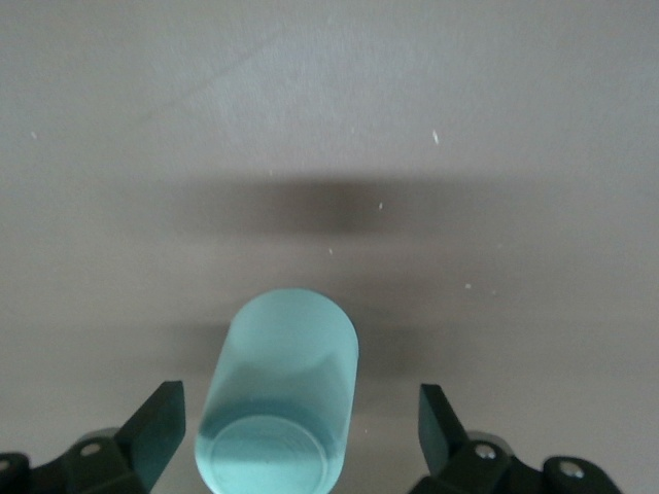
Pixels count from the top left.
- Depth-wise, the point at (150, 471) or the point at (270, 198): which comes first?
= point at (150, 471)
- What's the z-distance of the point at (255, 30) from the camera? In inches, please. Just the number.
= 7.2
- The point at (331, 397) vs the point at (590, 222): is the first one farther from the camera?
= No
